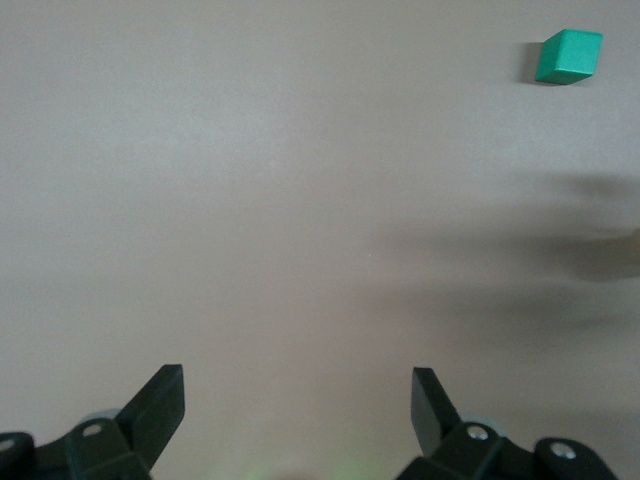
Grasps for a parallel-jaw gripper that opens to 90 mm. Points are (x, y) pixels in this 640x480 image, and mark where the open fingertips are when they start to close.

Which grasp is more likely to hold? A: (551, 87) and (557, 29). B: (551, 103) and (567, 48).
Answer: A

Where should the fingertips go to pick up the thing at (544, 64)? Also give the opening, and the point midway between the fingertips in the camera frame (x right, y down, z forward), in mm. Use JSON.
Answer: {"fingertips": [[554, 91], [569, 26]], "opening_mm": 81, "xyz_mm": [314, -243, 504]}

